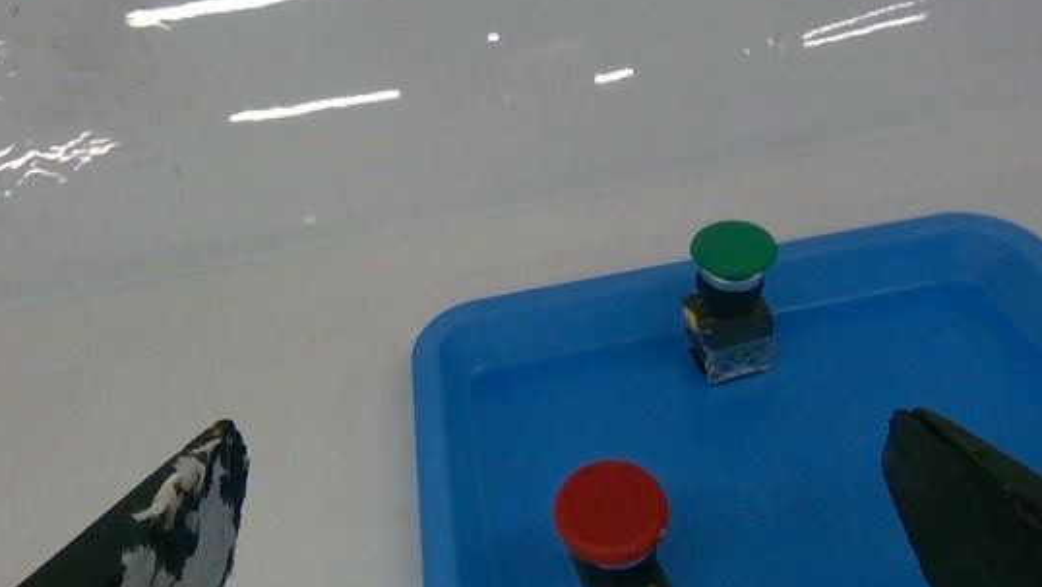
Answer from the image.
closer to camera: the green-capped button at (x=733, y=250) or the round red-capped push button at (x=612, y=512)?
The round red-capped push button
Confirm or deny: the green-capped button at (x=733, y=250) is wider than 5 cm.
No
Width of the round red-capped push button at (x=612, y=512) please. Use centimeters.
About 3.8 cm
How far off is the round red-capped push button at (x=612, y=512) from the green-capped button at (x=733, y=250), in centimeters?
About 14.8 cm
